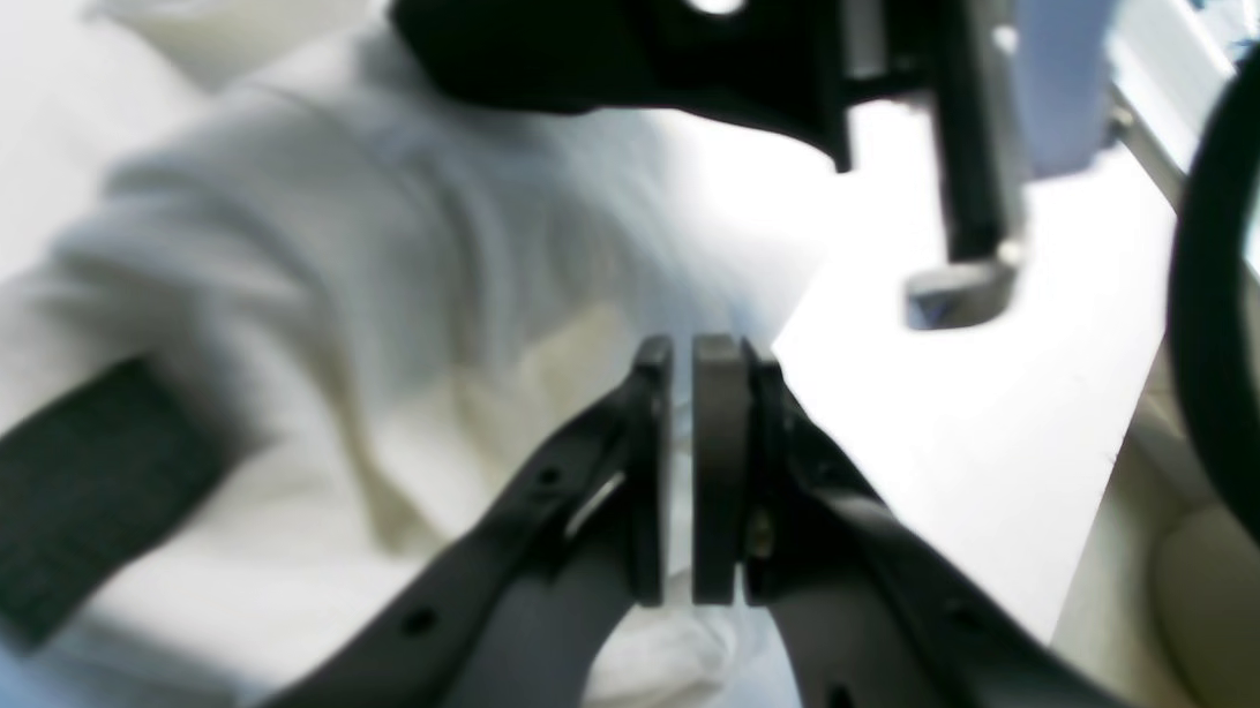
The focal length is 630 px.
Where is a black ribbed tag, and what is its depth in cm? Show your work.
Location: (66, 499)
Edges: (16, 427), (129, 559)
Apparent span = sqrt((129 - 16)**2 + (559 - 427)**2) = 174 px
Real span ~ 3.6 cm
Distance = focal length * real span / apparent span = 630 * 3.6 / 174 = 13.0 cm
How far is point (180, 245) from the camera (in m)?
0.15
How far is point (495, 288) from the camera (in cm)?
18.4
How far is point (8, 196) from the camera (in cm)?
14.3
